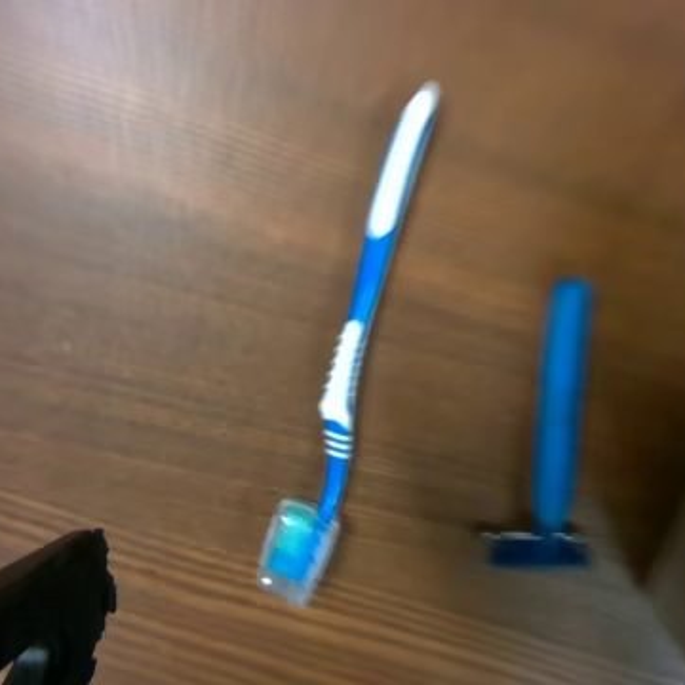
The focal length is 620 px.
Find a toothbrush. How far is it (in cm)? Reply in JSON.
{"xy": [305, 524], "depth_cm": 22.4}
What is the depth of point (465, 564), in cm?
24.1
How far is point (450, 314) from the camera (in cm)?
21.8
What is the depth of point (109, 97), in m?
0.197
